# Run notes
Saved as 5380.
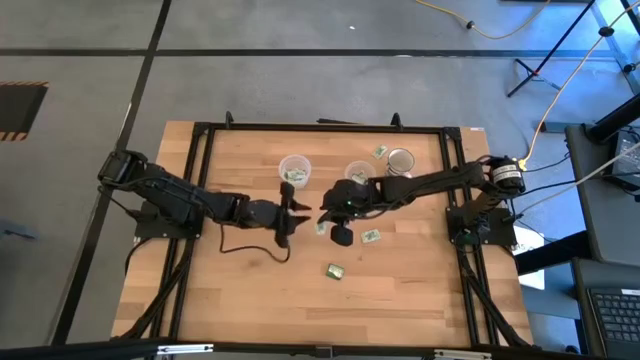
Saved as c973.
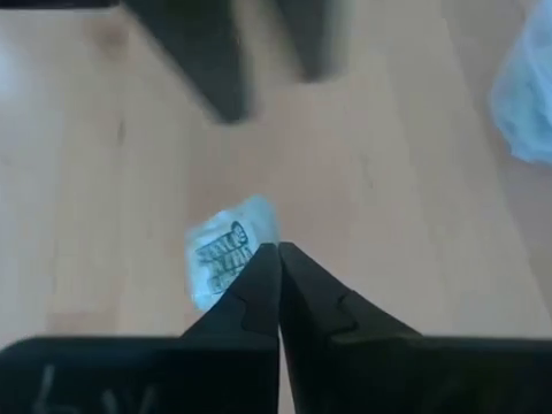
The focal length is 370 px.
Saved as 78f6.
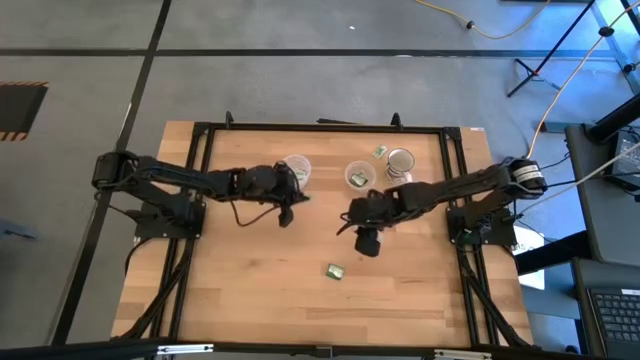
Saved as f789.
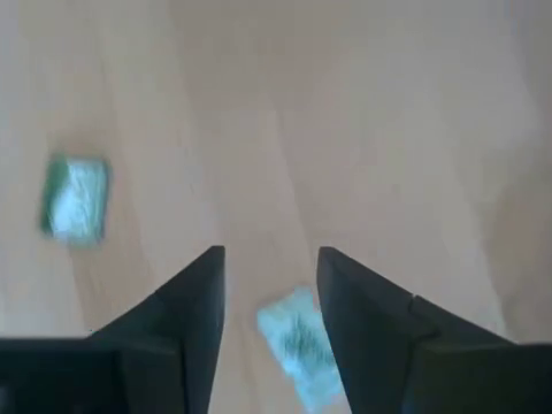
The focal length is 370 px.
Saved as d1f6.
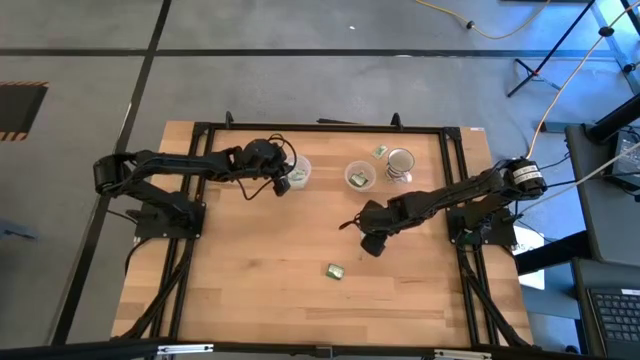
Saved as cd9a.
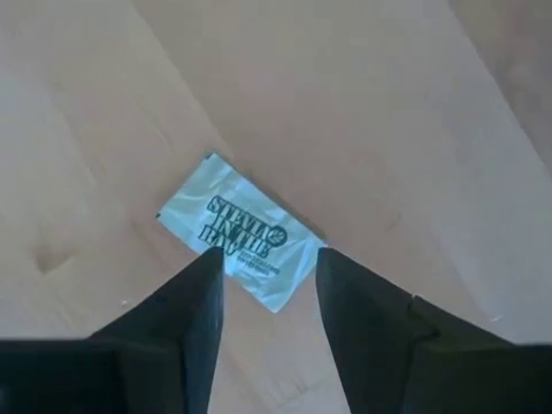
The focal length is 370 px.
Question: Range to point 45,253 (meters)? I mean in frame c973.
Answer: 0.231 meters, roughly.

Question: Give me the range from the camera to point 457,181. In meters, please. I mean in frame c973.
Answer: 0.234 meters or so.

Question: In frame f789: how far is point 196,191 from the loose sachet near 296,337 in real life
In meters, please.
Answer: Just about 0.102 meters.

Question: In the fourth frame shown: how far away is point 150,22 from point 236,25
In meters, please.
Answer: ~0.056 meters

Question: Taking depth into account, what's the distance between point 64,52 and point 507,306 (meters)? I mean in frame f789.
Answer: About 0.304 meters, straight-line.

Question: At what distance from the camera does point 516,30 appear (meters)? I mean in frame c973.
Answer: About 0.269 meters from the camera.

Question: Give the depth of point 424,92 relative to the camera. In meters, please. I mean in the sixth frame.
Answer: Looks like 0.139 meters.

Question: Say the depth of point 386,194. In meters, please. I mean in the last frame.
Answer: 0.143 meters, roughly.

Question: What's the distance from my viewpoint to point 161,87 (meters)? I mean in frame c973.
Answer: I'd say 0.272 meters.

